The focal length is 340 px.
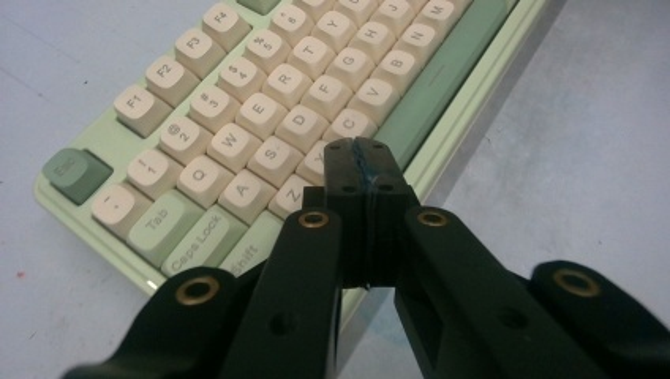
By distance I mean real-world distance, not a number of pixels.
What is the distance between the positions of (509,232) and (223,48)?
157 mm

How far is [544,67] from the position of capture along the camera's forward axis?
180mm

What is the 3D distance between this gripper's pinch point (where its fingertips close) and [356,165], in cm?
1.1

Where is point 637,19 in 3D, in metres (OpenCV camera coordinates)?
(0.164, -0.093, 0.186)

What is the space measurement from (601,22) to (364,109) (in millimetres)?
152

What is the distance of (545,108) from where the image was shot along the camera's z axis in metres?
0.170

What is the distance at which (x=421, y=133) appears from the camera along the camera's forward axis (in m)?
0.142

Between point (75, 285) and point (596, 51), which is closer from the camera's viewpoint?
point (75, 285)

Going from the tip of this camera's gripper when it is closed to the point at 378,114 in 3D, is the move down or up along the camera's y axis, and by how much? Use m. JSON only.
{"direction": "up", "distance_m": 0.027}

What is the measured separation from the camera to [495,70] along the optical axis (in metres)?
0.158

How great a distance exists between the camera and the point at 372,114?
0.146 metres

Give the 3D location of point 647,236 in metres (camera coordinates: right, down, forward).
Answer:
(0.130, 0.019, 0.142)

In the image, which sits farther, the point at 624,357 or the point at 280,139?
the point at 280,139

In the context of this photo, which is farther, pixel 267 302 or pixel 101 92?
pixel 101 92

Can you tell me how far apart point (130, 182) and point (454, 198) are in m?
0.141

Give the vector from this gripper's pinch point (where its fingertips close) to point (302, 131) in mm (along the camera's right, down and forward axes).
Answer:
(-18, -19, 35)

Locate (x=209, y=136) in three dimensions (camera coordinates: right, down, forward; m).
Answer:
(-0.054, -0.023, 0.146)

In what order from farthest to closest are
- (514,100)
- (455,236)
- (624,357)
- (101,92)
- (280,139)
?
(101,92) > (514,100) > (280,139) > (455,236) > (624,357)

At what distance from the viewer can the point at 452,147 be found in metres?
0.148

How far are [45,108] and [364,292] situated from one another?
0.708 feet

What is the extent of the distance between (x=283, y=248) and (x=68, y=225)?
0.399ft

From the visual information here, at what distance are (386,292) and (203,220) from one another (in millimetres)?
79

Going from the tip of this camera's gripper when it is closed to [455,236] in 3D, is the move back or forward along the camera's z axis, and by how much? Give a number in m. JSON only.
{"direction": "back", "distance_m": 0.036}

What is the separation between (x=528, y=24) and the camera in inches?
6.62

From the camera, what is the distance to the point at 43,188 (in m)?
0.144

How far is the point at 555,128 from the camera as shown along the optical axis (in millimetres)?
165

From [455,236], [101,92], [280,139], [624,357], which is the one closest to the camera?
[624,357]
